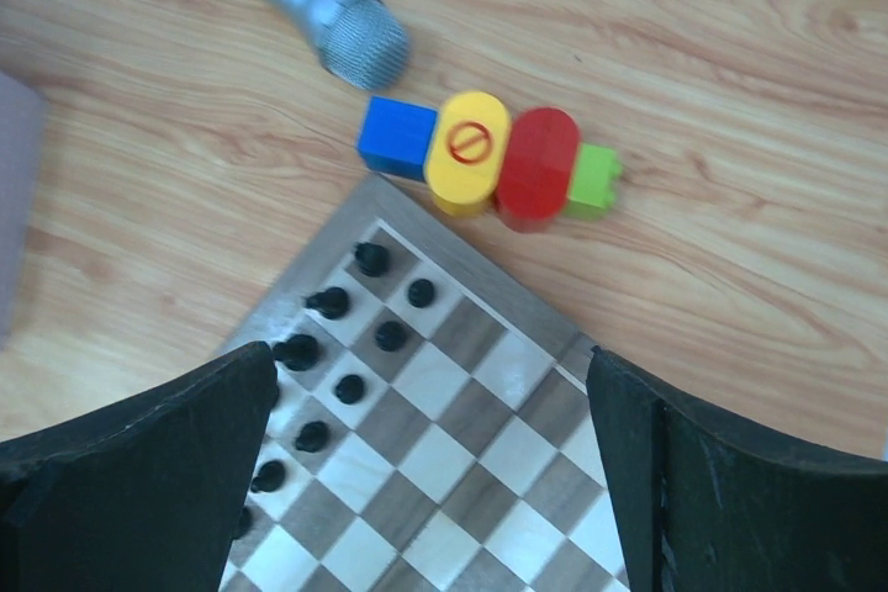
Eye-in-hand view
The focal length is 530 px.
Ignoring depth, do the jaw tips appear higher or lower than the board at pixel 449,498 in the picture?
higher
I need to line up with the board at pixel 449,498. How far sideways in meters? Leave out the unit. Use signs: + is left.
-0.006
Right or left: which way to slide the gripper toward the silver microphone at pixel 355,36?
left
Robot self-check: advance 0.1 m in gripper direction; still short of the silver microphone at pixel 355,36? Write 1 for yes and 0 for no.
1
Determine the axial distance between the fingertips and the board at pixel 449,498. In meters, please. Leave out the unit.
0.010
